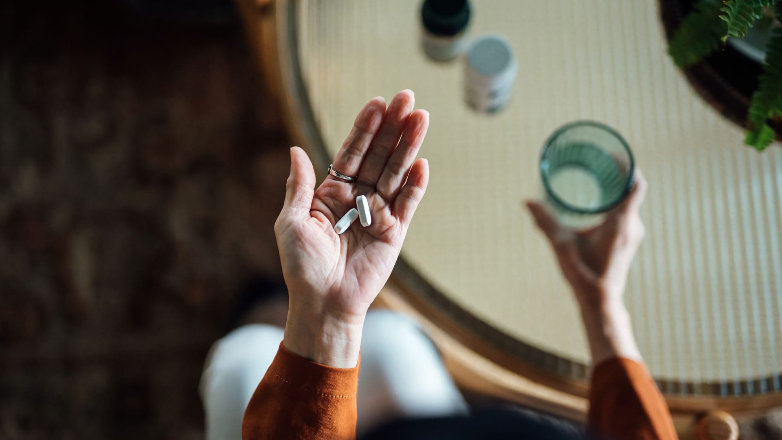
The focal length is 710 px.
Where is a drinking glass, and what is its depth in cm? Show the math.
Pixel: (585, 172)
Edge pixels: (574, 229), (595, 122)
Span in pixels = sqrt((595 - 574)^2 + (229 - 122)^2) = 109 px
True span ≈ 10.0 cm
Distance from the camera = focal length * true span / span in pixels = 710 * 10.0 / 109 = 65.1 cm
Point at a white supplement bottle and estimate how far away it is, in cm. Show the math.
Pixel: (488, 73)
Edge pixels: (484, 111), (493, 34)
Span in pixels = sqrt((493 - 484)^2 + (111 - 34)^2) = 78 px
True span ≈ 7.3 cm
Distance from the camera = focal length * true span / span in pixels = 710 * 7.3 / 78 = 66.4 cm
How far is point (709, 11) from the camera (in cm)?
55.7
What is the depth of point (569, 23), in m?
0.729
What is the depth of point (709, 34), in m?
0.563
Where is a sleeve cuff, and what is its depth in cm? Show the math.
Pixel: (313, 375)
Edge pixels: (271, 364), (357, 387)
Span in pixels = sqrt((357 - 271)^2 + (387 - 364)^2) = 89 px
True span ≈ 7.0 cm
Distance from the camera = focal length * true span / span in pixels = 710 * 7.0 / 89 = 55.8 cm
